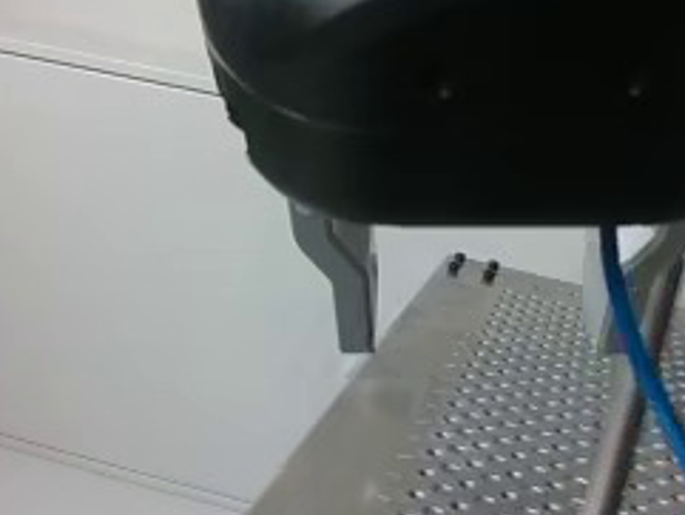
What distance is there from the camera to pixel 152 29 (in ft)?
5.143

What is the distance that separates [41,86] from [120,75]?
5.43 inches

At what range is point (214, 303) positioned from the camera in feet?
4.498

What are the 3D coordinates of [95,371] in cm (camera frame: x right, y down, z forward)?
(-40.9, 19.0, 147.8)

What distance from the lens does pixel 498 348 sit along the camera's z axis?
0.562 meters

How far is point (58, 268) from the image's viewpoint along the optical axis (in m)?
1.449

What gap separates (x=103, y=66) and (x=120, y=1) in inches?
11.63

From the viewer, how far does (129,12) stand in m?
1.572

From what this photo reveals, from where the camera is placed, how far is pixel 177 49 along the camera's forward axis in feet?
5.051

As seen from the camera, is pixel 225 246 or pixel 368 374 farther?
pixel 225 246

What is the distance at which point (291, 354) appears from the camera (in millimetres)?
1350

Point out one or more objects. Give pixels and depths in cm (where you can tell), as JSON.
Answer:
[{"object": "upright post", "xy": [615, 465], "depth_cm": 25.2}, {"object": "blue cable", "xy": [677, 436]}]

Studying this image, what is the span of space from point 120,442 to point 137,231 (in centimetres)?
37.6

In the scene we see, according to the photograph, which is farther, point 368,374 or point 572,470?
point 368,374

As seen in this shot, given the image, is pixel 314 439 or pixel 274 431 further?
pixel 274 431

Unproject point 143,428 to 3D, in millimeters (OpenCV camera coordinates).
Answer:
(-332, 287, 1478)

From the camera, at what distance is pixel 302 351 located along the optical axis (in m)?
1.342

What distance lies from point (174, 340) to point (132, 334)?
0.247ft
